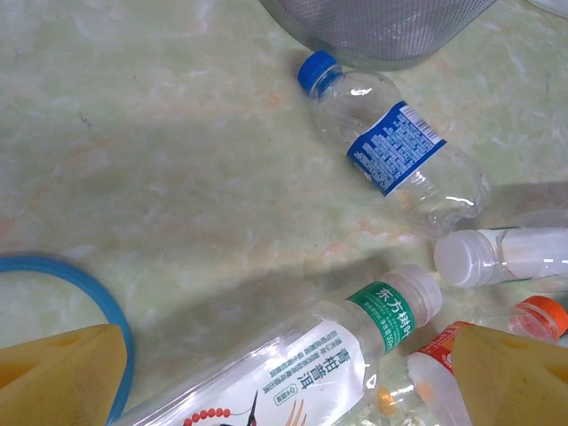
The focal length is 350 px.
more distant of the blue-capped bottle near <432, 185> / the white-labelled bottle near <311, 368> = the blue-capped bottle
